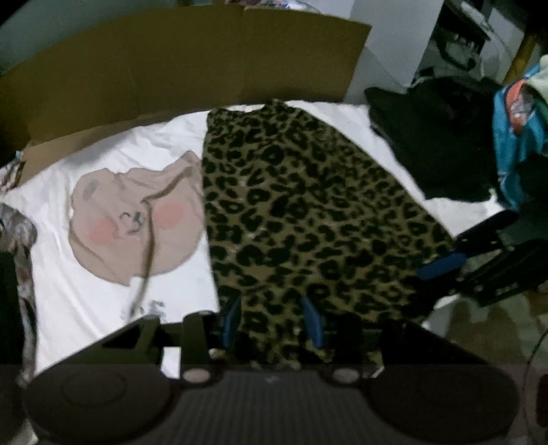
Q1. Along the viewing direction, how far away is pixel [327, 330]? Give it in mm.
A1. 87 mm

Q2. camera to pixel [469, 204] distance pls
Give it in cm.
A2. 39 cm

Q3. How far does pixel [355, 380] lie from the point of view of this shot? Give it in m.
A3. 0.05 m

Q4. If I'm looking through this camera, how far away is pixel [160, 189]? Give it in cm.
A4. 30 cm

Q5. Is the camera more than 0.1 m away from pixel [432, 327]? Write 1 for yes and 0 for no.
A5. 1

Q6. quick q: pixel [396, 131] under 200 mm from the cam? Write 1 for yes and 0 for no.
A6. 0

